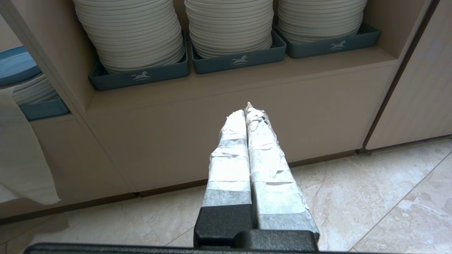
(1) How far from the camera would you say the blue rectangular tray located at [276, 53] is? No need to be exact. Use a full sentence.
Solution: The camera depth at the blue rectangular tray located at [276, 53] is 61 centimetres.
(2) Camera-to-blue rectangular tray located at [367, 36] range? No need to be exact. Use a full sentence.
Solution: From where the picture was taken, the blue rectangular tray located at [367, 36] is about 62 centimetres away.
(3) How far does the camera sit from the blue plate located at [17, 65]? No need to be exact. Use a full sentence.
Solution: Along the camera's viewing axis, the blue plate located at [17, 65] is 56 centimetres out.
